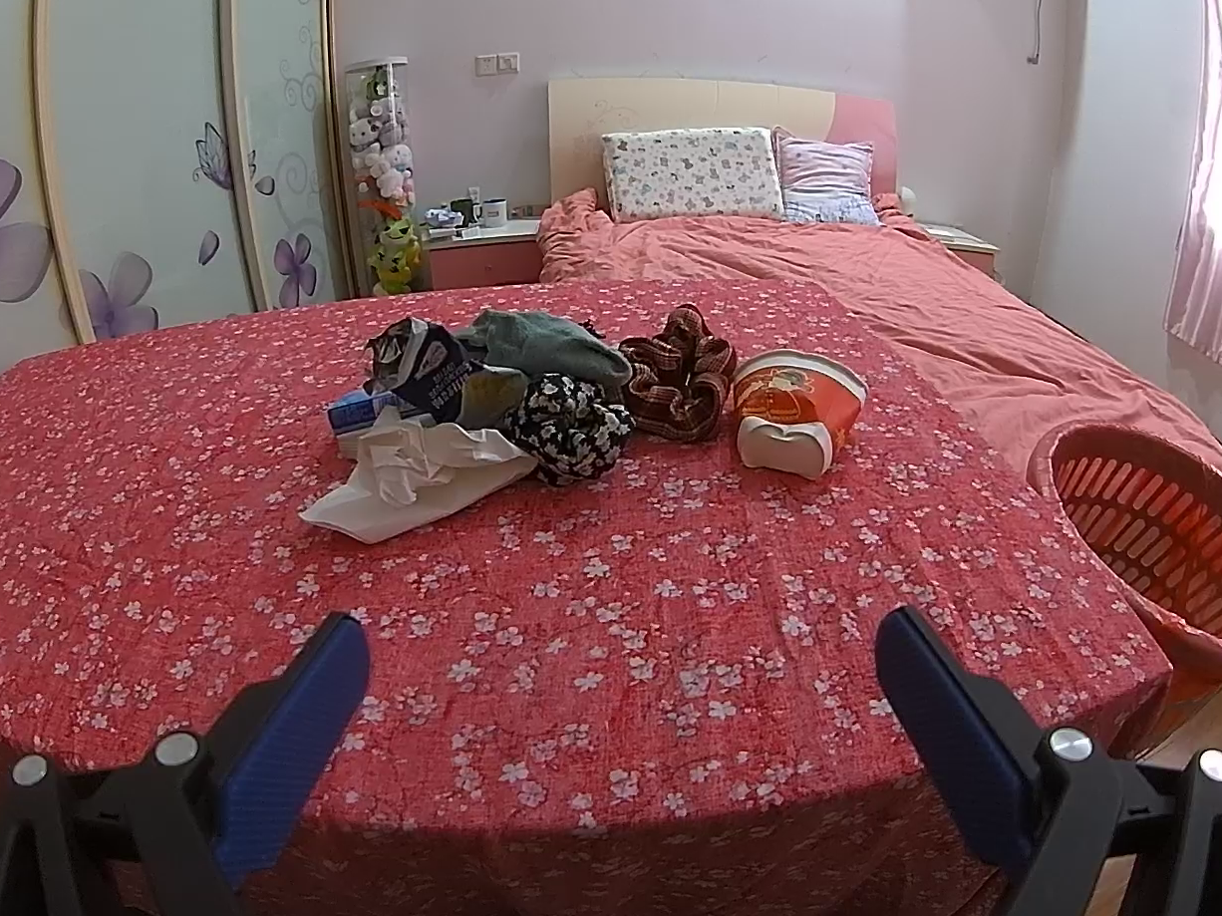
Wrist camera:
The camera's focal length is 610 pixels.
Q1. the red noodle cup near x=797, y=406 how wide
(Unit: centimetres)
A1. 6.9 centimetres

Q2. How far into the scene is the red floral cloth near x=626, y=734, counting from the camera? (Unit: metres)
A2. 0.196 metres

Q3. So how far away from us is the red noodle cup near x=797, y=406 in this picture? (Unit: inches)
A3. 12.9 inches

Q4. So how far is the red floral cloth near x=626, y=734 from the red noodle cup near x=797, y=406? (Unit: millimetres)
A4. 203 millimetres

